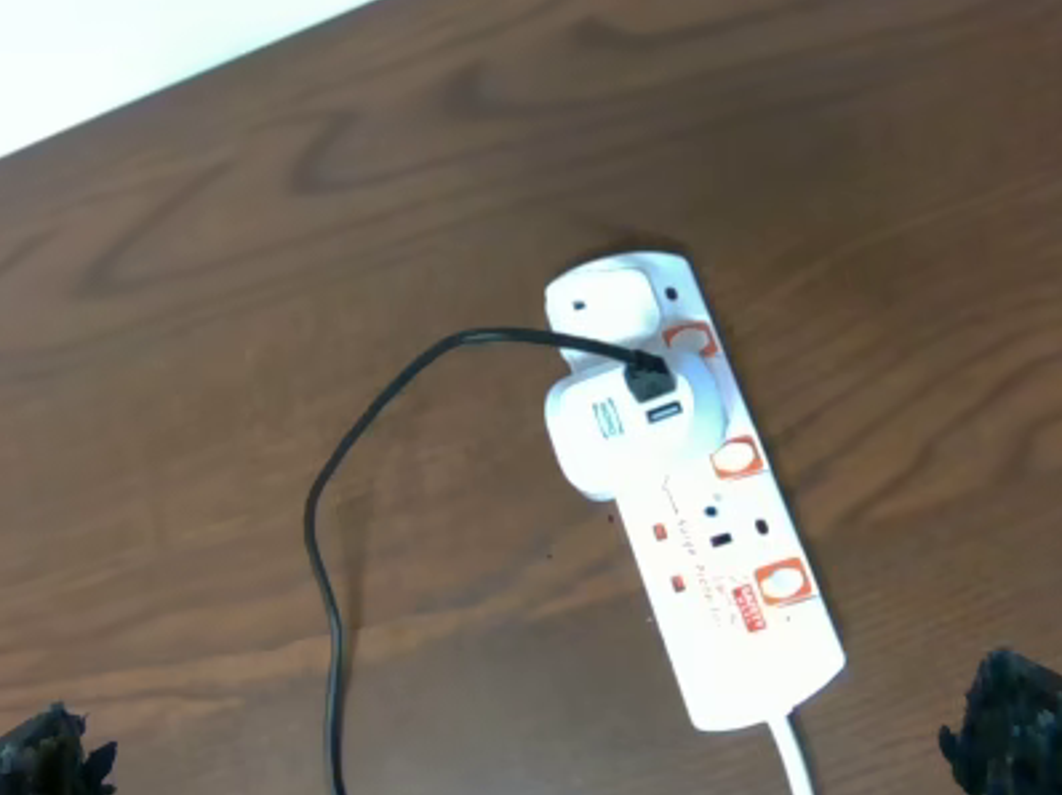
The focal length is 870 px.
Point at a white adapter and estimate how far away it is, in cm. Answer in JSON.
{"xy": [657, 452], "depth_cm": 33.6}
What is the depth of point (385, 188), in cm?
45.1
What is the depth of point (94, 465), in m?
0.454
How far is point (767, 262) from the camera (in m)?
0.399
